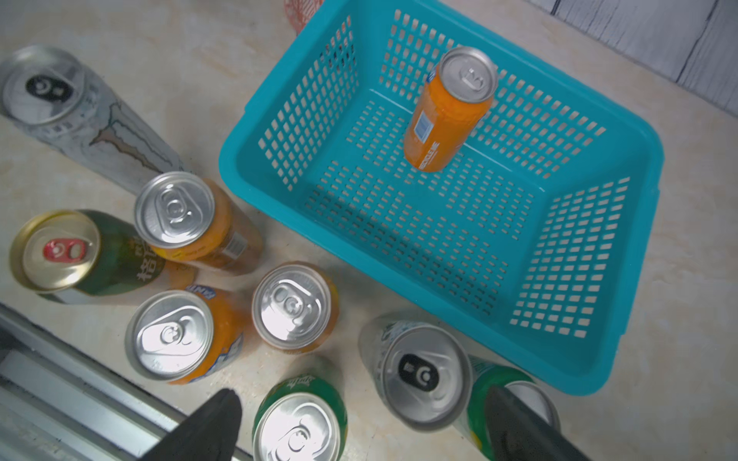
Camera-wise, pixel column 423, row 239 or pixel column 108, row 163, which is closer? pixel column 108, row 163
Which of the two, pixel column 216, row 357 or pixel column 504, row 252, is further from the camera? pixel column 504, row 252
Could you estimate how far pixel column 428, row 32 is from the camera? around 27.9 centimetres
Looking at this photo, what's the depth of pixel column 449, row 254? around 31.1 centimetres
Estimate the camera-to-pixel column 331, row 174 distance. around 31.7 centimetres
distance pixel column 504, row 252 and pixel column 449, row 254 around 7.2 centimetres
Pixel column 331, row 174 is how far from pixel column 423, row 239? around 13.5 centimetres
